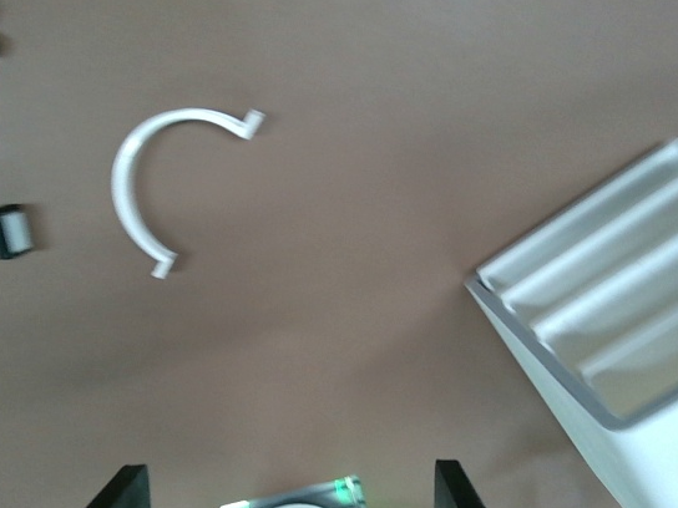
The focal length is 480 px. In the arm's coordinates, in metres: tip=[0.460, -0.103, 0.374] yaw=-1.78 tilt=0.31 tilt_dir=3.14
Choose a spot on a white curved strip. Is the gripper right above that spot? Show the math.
White curved strip: at (124, 172)
Spot straight below the gripper: (290, 213)
Offset right in the picture ≈ -0.160 m
Offset up in the picture ≈ 0.051 m
Picture right, in the arm's axes = (cos(yaw), sin(yaw)) = (cos(-1.78), sin(-1.78)) = (-0.208, -0.978)
Picture up, in the arm's axes = (-sin(yaw), cos(yaw)) = (0.978, -0.208)
Move = offset right × picture right + offset up × picture up = -0.160 × (-0.208, -0.978) + 0.051 × (0.978, -0.208) = (0.083, 0.146) m
Target = tip + move = (0.460, -0.103) + (0.083, 0.146) = (0.543, 0.043) m
Length of the move = √(0.083² + 0.146²) = 0.168 m
Lined up (within 0.02 m)? 0.168 ≥ 0.02, so no
